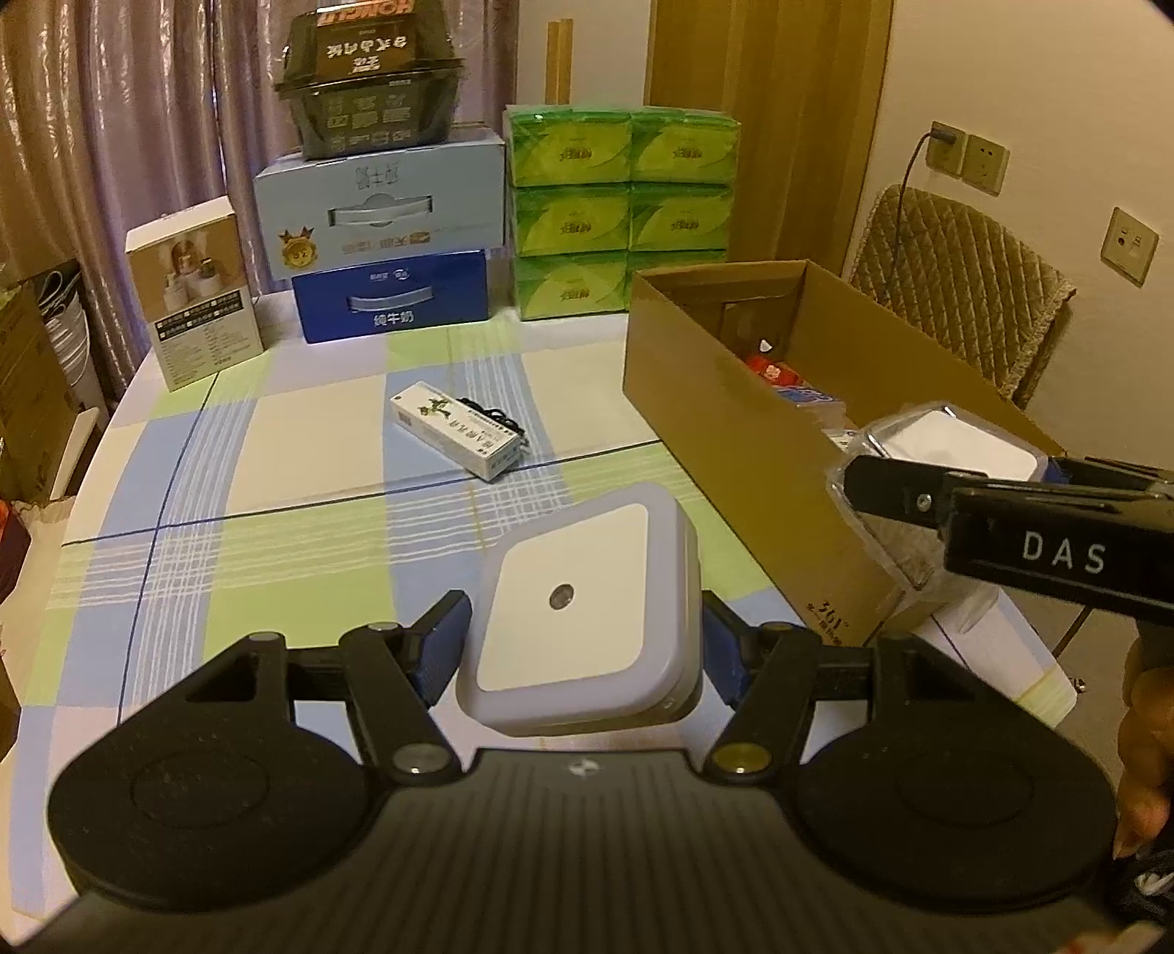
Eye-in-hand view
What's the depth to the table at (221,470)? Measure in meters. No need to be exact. 0.43 meters
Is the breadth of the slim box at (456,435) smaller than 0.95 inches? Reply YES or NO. NO
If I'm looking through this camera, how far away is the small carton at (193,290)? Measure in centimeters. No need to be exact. 46 centimeters
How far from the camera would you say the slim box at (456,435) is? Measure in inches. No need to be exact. 17 inches
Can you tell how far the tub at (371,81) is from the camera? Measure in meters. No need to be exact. 0.41 meters
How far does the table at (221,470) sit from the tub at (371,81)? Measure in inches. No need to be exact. 16 inches
